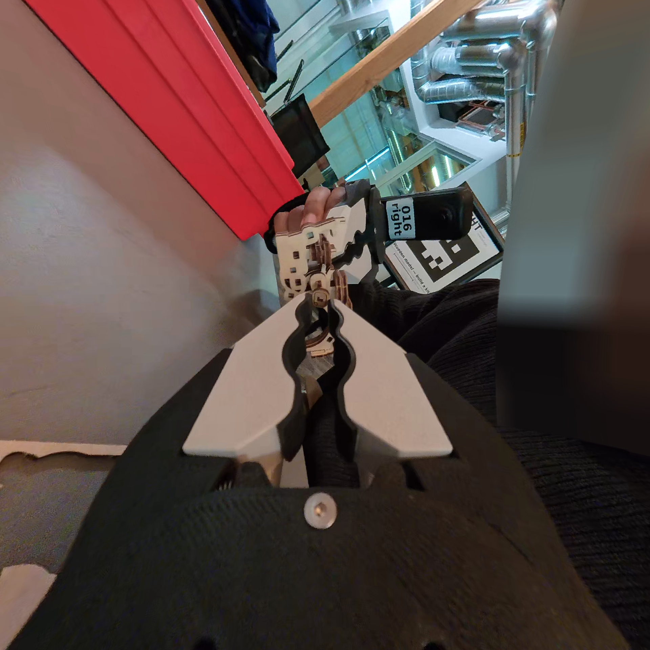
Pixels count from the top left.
Measured from the camera, the point at (144,643) is 0.037 metres away.
Along the camera's viewing axis, the red bin near (169,95) is 0.251 metres out.
The camera is separated from the point at (151,298) by 0.169 metres.
The camera sees the point at (499,541) at a depth of 0.047 metres.
Between the point at (255,266) and the point at (419,124), the one that comes first in depth is the point at (255,266).
Depth comparison of the point at (426,427) and the point at (209,250): the farther is the point at (209,250).
